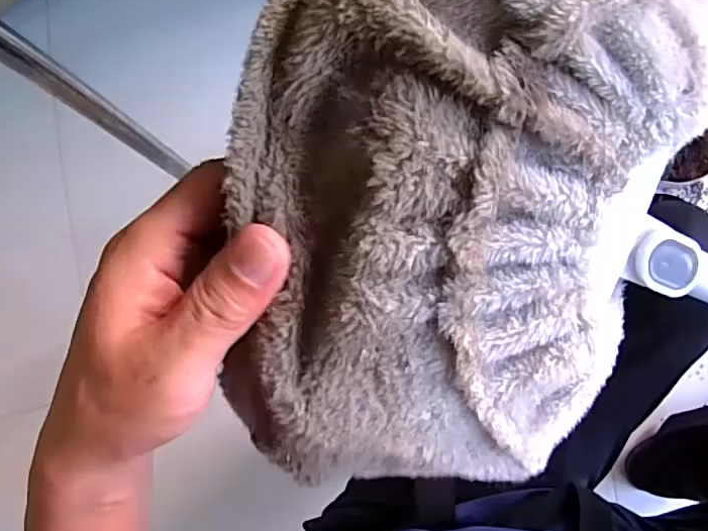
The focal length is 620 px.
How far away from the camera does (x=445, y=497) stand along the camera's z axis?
0.444 meters

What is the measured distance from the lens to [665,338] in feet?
1.322

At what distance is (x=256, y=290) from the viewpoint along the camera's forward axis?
19.9cm

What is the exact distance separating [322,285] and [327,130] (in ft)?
0.171

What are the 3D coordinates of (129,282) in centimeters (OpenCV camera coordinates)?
(-7.9, 0.4, 21.0)

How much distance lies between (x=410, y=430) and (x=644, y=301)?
221 mm

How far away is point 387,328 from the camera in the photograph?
8.11 inches

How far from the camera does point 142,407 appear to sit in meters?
0.202

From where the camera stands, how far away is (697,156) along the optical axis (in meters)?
0.827

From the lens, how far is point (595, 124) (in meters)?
0.202

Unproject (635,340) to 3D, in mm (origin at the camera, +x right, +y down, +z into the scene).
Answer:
(193, 45, 393)

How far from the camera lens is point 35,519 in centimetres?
24.7

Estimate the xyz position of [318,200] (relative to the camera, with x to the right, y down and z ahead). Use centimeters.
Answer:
(-1.2, -2.2, 20.7)

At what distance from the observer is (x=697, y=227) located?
454mm
